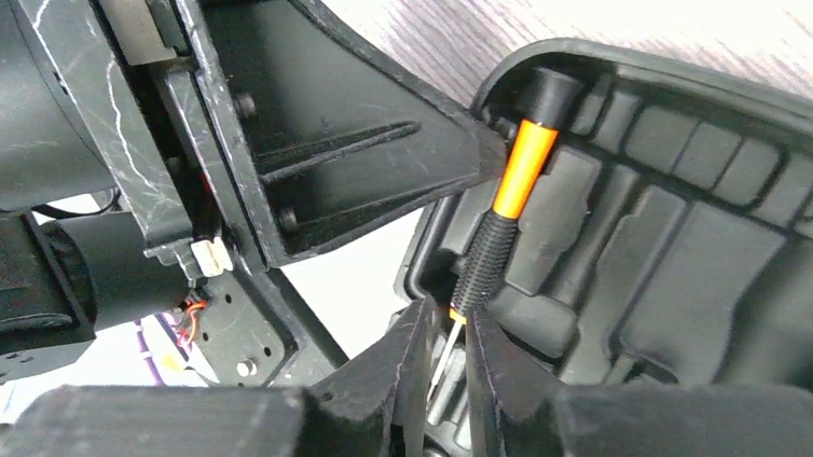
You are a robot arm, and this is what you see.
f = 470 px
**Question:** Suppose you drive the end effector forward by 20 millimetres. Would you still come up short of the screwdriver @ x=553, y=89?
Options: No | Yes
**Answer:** Yes

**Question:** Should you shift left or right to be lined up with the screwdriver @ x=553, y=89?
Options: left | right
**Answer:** right

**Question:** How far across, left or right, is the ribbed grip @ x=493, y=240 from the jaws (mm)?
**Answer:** Right by 16 millimetres.

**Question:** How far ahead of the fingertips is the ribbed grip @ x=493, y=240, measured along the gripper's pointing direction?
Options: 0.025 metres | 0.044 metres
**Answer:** 0.025 metres

